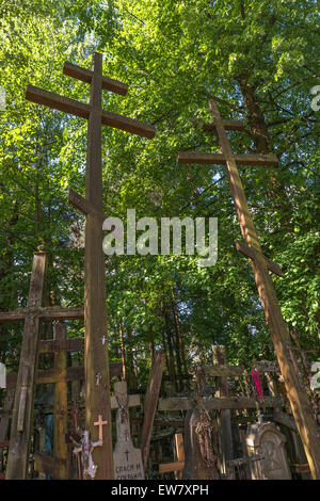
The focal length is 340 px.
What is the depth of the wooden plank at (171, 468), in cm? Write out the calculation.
Opposite edges: (158, 469), (184, 464)
True size ≈ 34.1 cm
Size in the image = √((184 − 158)² + (469 − 464)²) = 26 px
Depth = focal length × true size ÷ size in the image = 340 × 34.1 ÷ 26 = 445.9 cm
